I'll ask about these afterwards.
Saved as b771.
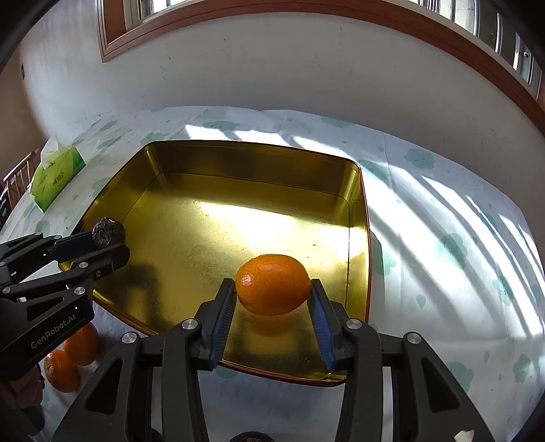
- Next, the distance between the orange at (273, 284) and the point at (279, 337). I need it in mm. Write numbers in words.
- sixty millimetres
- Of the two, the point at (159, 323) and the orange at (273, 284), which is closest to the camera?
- the orange at (273, 284)
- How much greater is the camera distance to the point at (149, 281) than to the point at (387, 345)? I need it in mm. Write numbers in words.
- ninety-two millimetres
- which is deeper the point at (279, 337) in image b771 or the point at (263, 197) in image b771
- the point at (263, 197) in image b771
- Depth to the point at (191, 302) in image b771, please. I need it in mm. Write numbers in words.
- one hundred forty-seven millimetres
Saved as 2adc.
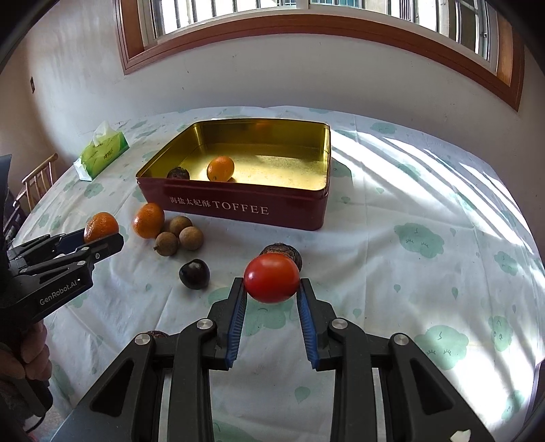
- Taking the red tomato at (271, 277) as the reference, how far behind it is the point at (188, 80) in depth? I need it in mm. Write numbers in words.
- four hundred seventy-two millimetres
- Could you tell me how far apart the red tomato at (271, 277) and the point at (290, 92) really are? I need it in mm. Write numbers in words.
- six hundred twenty-nine millimetres
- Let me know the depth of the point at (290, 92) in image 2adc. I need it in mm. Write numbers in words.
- five hundred forty-two millimetres
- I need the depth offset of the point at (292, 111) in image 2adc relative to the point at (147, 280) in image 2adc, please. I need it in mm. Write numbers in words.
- two hundred sixty-one millimetres
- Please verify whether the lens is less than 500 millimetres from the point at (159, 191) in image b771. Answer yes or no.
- yes
